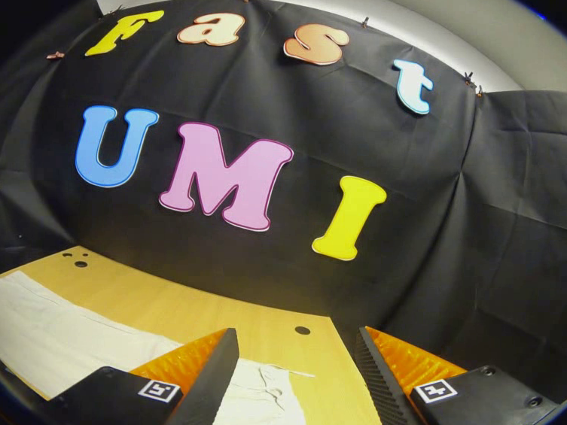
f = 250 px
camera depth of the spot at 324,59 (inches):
26.6
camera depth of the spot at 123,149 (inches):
27.0
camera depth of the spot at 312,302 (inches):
34.7
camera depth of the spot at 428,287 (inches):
30.7
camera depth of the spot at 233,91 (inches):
27.2
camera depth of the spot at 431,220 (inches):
32.4
